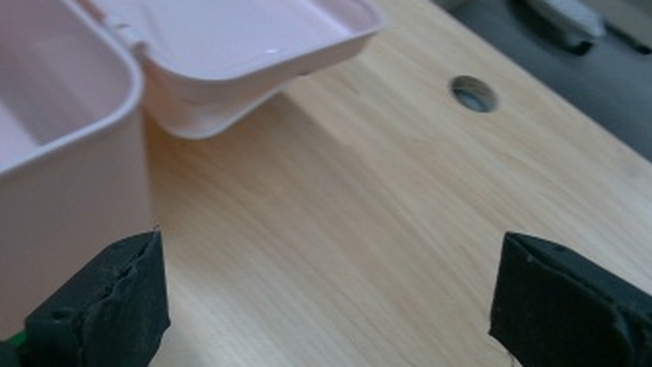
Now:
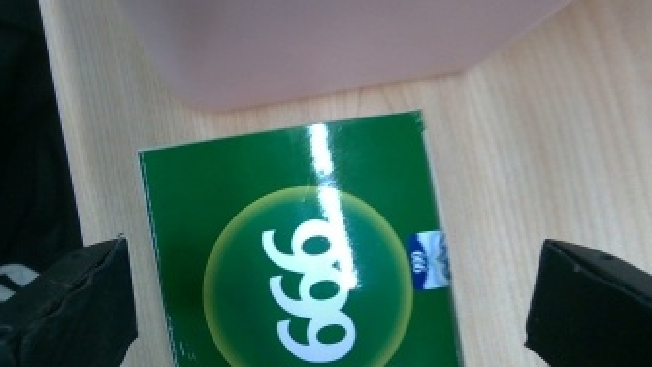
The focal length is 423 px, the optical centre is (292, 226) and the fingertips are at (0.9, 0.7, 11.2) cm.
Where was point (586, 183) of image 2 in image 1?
[272, 284]
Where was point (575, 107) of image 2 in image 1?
[237, 243]
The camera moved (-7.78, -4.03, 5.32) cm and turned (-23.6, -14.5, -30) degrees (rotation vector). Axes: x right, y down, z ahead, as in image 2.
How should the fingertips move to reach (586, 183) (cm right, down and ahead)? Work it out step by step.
In image 1: (272, 284)
Lens distortion: small
Corrected for the turn = (272, 284) rotated by (23.6, 14.5, 30) degrees = (397, 123)
Disparity in x = 397 − 586 = -189 px
Pixels from centre = 397 − 292 = 105 px
Depth = (focal length × move right − pixels from centre × move ahead) / disparity = (423 × (-7.78) − 105 × 5.32) / (-189) = (-3290.94 − 558.6) / (-189) = -3849.54 / (-189) = 20.4 cm
Right of the camera ≈ 14.4 cm
Down from the camera ≈ -2.1 cm
Offset = (right, down, depth) − fingertips = (14.4, -2.1, 20.4) − (0.9, 0.7, 11.2) = (13.5, -2.8, 9.2) cm
Between the fingers? no
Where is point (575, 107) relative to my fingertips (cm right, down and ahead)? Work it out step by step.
In image 1: (237, 243)
Lens distortion: small
Corrected for the turn = (237, 243) rotated by (23.6, 14.5, 30) degrees = (388, 65)
Disparity in x = 388 − 575 = -187 px
Pixels from centre = 388 − 292 = 96 px
Depth = (focal length × move right − pixels from centre × move ahead) / disparity = (423 × (-7.78) − 96 × 5.32) / (-187) = (-3290.94 − 510.72) / (-187) = -3801.66 / (-187) = 20.3 cm
Right of the camera = (x − centre x) × depth / focal length = (575 − 292) × 20.3 / 423 = 13.6 cm
Down from the camera = (y − centre y) × depth / focal length = (107 − 226) × 20.3 / 423 = -5.7 cm
Offset = (right, down, depth) − fingertips = (13.6, -5.7, 20.3) − (0.9, 0.7, 11.2) = (12.7, -6.4, 9.1) cm
Between the fingers? no
